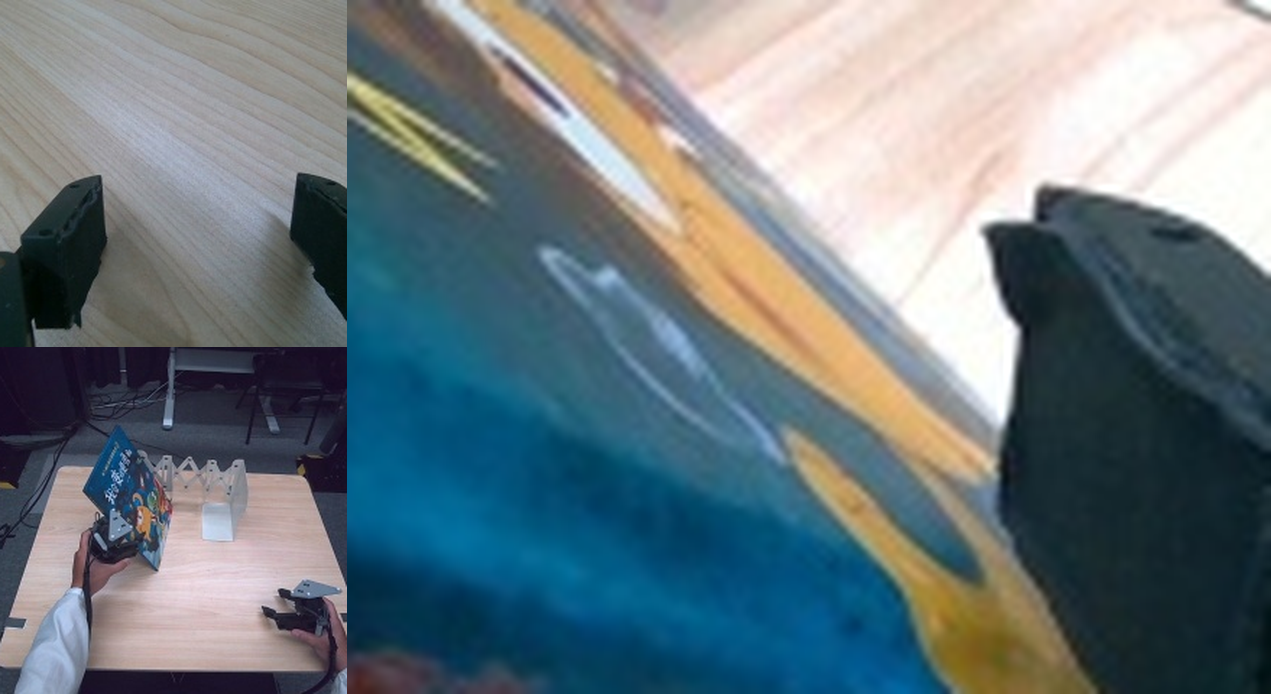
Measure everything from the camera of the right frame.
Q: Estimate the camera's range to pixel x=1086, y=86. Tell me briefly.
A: Its depth is about 27.8 cm.
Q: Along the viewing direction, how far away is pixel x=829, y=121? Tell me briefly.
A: The camera is 27.9 cm from pixel x=829, y=121.
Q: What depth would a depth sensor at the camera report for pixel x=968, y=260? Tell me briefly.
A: It's about 25.4 cm away.
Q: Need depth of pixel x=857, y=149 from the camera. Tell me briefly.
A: Estimated at 27.4 cm.
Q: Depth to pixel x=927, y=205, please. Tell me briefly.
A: Depth: 26.3 cm.
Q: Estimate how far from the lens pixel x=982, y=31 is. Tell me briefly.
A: Around 29.1 cm.
